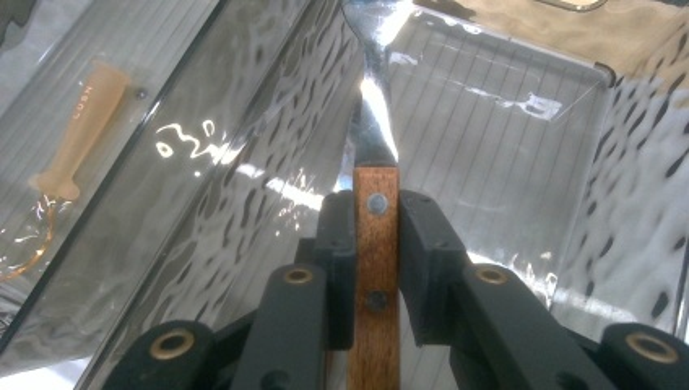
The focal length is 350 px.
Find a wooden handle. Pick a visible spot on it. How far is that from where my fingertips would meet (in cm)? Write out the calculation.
Where the fingertips would meet: pixel (371, 215), depth ≈ 11.2 cm
Wooden handle: pixel (106, 83), depth ≈ 20.3 cm
Forward = object depth − fingertip depth = 20.3 − 11.2 = 9.1 cm
Right of the fingertips ≈ -14.6 cm
Down from the fingertips ≈ -7.1 cm
Distance = √(forward² + right² + down²) = √(9.1² + (-14.6)² + (-7.1)²) = 18.6 cm
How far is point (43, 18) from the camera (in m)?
0.224
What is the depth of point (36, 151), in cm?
20.9
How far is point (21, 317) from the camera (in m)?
0.110
